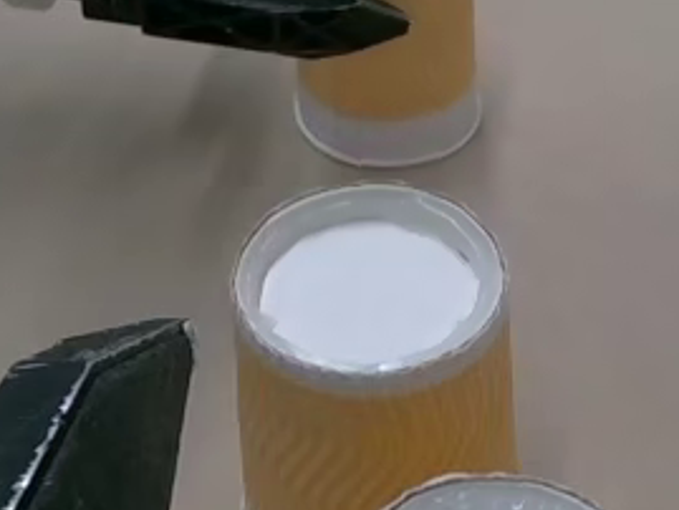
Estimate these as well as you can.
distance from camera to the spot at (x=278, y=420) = 19.3 cm
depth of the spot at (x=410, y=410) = 18.4 cm
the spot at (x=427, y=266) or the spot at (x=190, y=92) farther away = the spot at (x=190, y=92)
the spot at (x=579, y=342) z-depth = 29.1 cm
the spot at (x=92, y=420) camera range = 7.5 cm
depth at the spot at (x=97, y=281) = 32.0 cm
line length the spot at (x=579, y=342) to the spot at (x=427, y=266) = 10.8 cm
